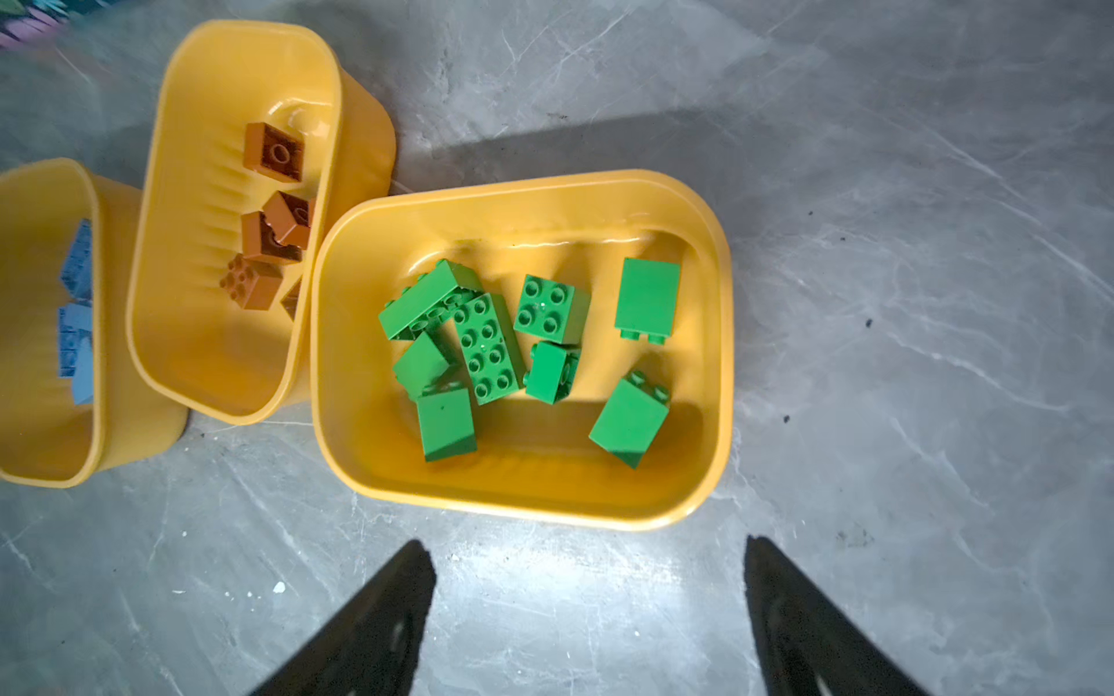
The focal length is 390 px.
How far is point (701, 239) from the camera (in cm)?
19.9
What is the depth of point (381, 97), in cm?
30.3
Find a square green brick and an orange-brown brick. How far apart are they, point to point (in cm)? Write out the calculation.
Square green brick: pixel (651, 279), depth ≈ 21.5 cm
Orange-brown brick: pixel (284, 209), depth ≈ 28.3 cm
Difference across the image ≈ 26.2 cm
Depth difference = 28.3 - 21.5 = 6.8 cm
Distance = √(difference across the image² + depth difference²) = √(26.2² + 6.8²) = 27.1 cm
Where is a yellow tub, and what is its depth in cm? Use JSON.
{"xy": [559, 228], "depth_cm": 24.9}
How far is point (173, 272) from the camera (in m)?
0.298
